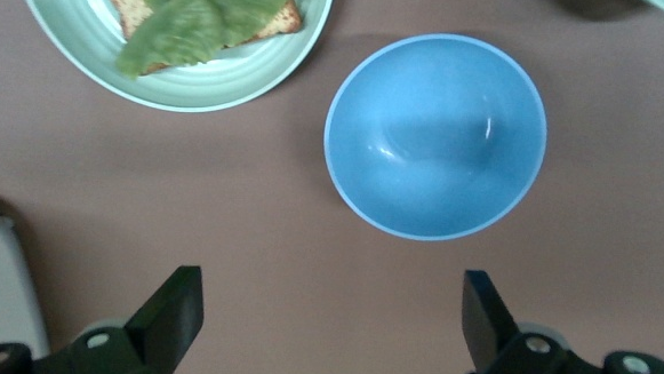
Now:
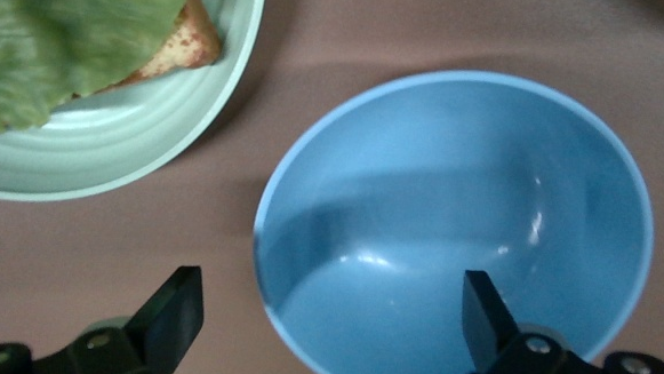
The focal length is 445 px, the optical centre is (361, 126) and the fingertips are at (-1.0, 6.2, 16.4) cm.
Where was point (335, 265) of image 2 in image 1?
[367, 154]
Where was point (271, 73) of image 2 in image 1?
[329, 40]
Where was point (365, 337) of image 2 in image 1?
[382, 198]
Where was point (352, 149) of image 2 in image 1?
[379, 85]
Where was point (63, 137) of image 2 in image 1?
[198, 77]
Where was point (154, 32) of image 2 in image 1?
[269, 11]
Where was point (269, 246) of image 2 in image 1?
[332, 138]
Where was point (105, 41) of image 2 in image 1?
[241, 16]
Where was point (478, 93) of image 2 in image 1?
[457, 49]
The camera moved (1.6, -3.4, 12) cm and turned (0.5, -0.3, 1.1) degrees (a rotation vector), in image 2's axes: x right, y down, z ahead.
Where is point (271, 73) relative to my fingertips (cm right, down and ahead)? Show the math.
Same point in image 1: (329, 40)
Lens distortion: small
With the camera's turn undone = (329, 40) rotated by (-0.5, 0.3, -1.1) degrees = (330, 45)
Shift in x = 330 − 271 = 59 px
Pixels from centre = 330 − 361 = -31 px
Depth = (focal length × move right − pixels from centre × move ahead) ÷ shift = (445 × 1.6 − (-31) × 12) ÷ 59 = (712 − (-372)) ÷ 59 = 1084 ÷ 59 = 18.4 cm
Right of the camera = (x − centre x) × depth ÷ focal length = (271 − 361) × 18.4 ÷ 445 = -3.7 cm
Down from the camera = (y − centre y) × depth ÷ focal length = (73 − 126) × 18.4 ÷ 445 = -2.2 cm
From the fingertips = (right, down, depth) − fingertips = (-3.7, -2.2, 18.4) − (-1.0, 6.2, 16.4) = (-2.7, -8.4, 2.0) cm
Is that point where the fingertips would close? no
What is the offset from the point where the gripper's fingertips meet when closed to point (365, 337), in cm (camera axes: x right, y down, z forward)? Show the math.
Same point in image 1: (382, 198)
Lens distortion: small
With the camera's turn undone = (382, 198) rotated by (-0.5, 0.3, -1.1) degrees = (386, 202)
Shift in y = 202 − 337 = -135 px
Pixels from centre = 202 − 126 = 76 px
Depth = (focal length × move down − pixels from centre × move ahead) ÷ shift = (445 × (-3.4) − 76 × 12) ÷ (-135) = (-1513 − 912) ÷ (-135) = -2425 ÷ (-135) = 18.0 cm
Right of the camera = (x − centre x) × depth ÷ focal length = (365 − 361) × 18.0 ÷ 445 = 0.2 cm
Down from the camera = (y − centre y) × depth ÷ focal length = (337 − 126) × 18.0 ÷ 445 = 8.5 cm
From the fingertips = (right, down, depth) − fingertips = (0.2, 8.5, 18.0) − (-1.0, 6.2, 16.4) = (1.2, 2.3, 1.6) cm
Is that point where the fingertips would close? no
